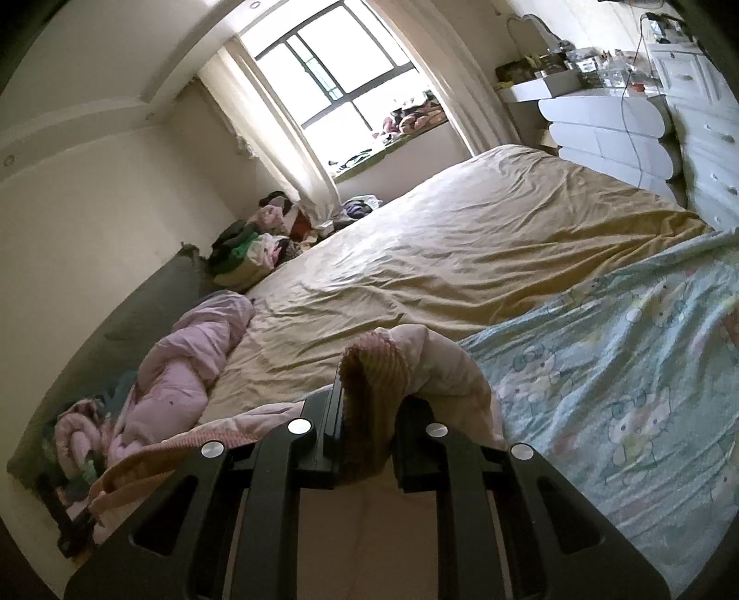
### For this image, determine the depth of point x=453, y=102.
about 185.8 cm

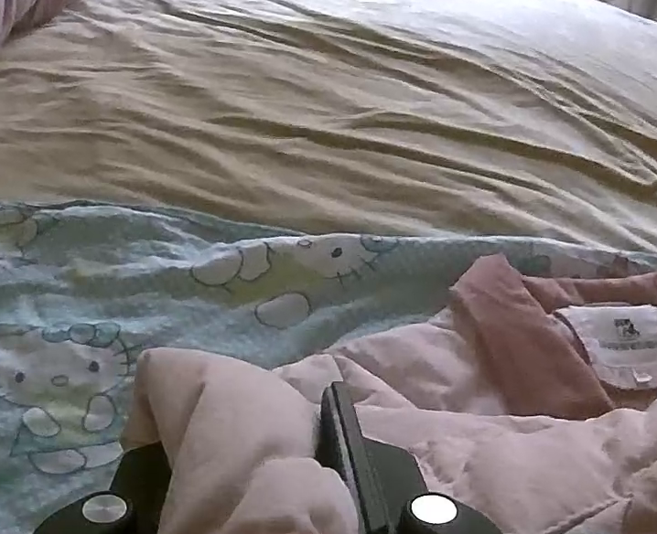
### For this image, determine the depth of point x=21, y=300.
about 34.2 cm

